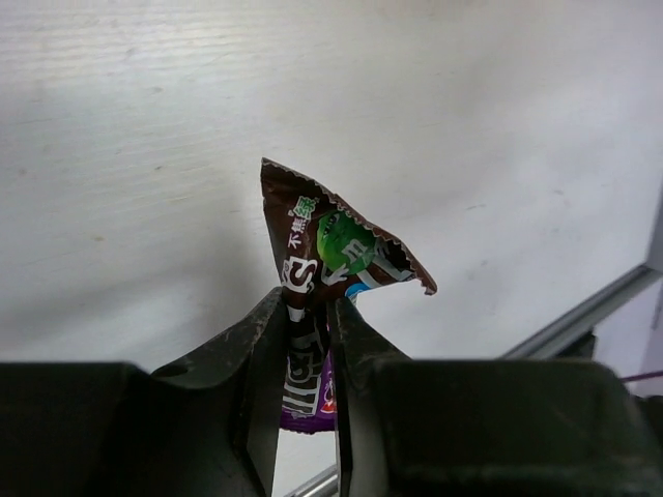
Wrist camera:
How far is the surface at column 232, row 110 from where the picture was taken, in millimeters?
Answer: About 177 millimeters
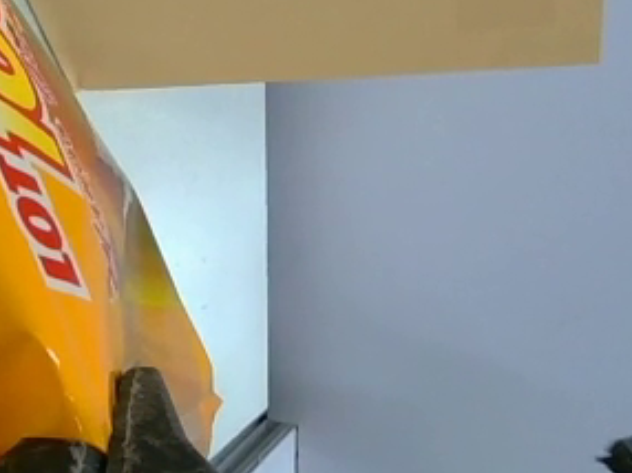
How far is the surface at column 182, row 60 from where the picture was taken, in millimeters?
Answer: About 452 millimeters
